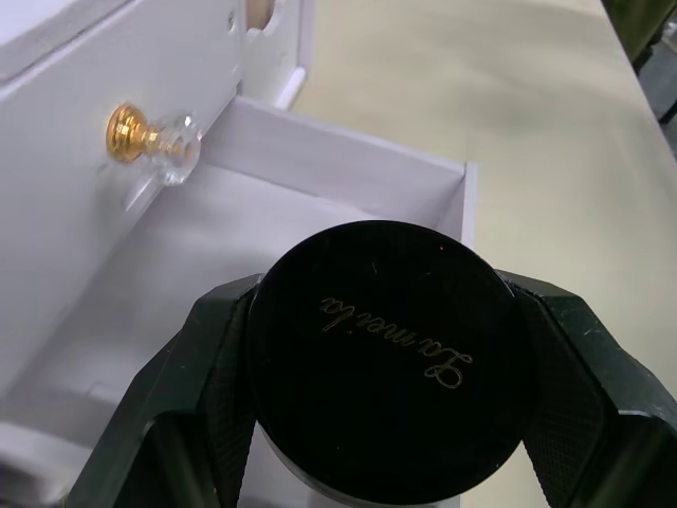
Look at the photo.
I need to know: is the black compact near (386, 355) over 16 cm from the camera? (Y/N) N
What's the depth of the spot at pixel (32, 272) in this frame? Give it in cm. That's 8.3 cm.
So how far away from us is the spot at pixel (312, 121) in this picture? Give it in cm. About 17.4 cm.
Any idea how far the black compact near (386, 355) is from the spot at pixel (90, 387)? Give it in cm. Close to 10.7 cm.
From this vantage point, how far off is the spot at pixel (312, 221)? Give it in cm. Close to 18.9 cm.
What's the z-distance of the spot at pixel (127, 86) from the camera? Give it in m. The camera is 0.098 m from the spot at pixel (127, 86).
